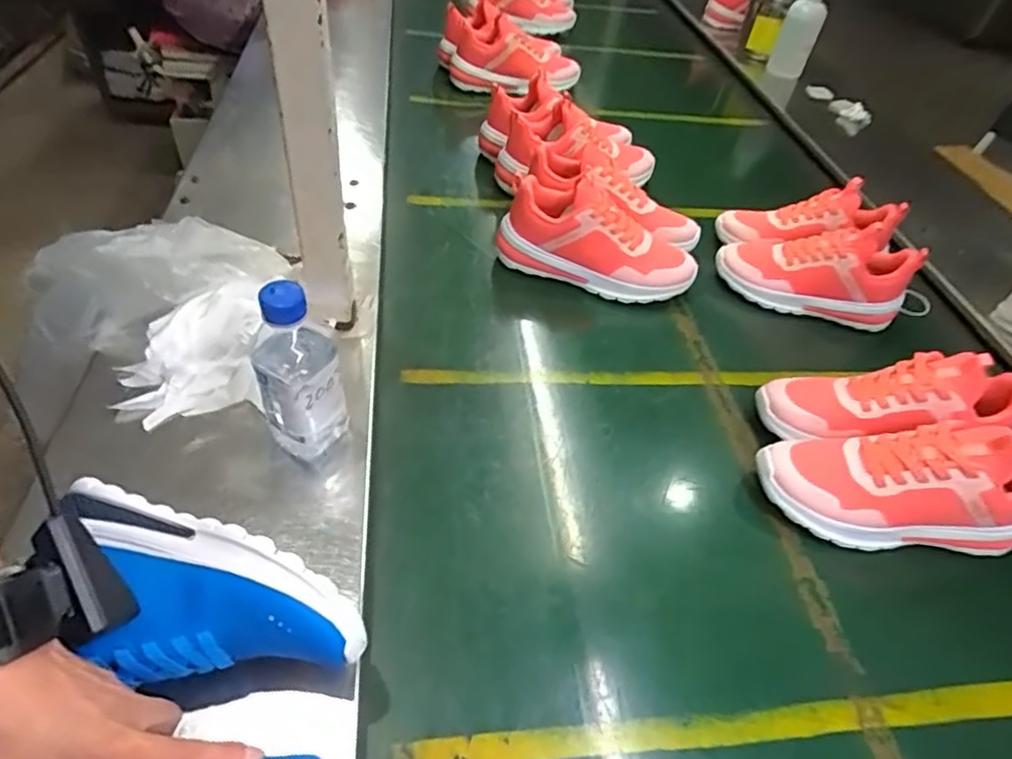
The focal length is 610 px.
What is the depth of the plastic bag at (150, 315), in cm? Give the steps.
Opposite edges: (26, 277), (293, 277)
Real size across the view: about 25.8 cm
Size in the image = 293 - 26 = 267 px
Depth = focal length * real size / size in the image = 610 * 25.8 / 267 = 58.9 cm
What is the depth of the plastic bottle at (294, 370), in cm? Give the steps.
Opposite edges: (273, 280), (318, 458)
Real size across the view: about 15.1 cm
Size in the image = sqrt((318 - 273)^2 + (458 - 280)^2) = 184 px
Depth = focal length * real size / size in the image = 610 * 15.1 / 184 = 50.1 cm
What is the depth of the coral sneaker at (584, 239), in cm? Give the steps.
Opposite edges: (505, 214), (696, 276)
Real size across the view: about 25.5 cm
Size in the image = sqrt((696 - 505)^2 + (276 - 214)^2) = 201 px
Depth = focal length * real size / size in the image = 610 * 25.5 / 201 = 77.4 cm
